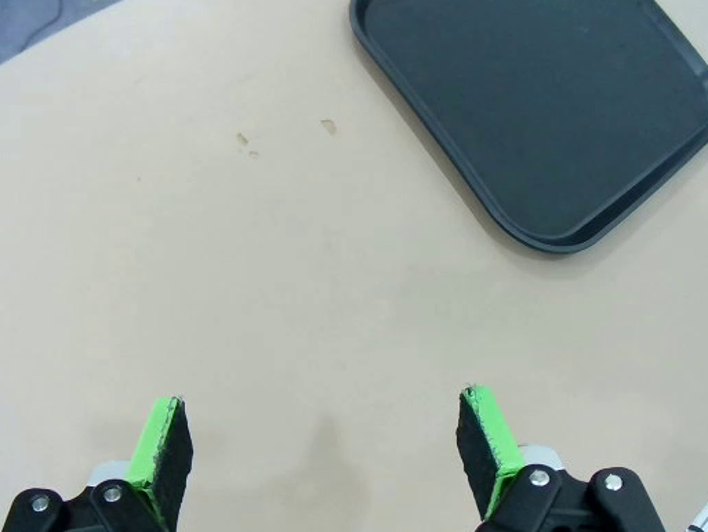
Question: How far into the scene is the spot at [294, 55], counting from the camera? Report lengths in centimeters.
Answer: about 32.7 cm

Question: The spot at [145, 260] and the spot at [690, 332]: which one is nearer to the camera?
Answer: the spot at [145, 260]

Question: Compared with the spot at [516, 44], is the spot at [603, 406] farther from the camera? Answer yes or no.
Answer: no

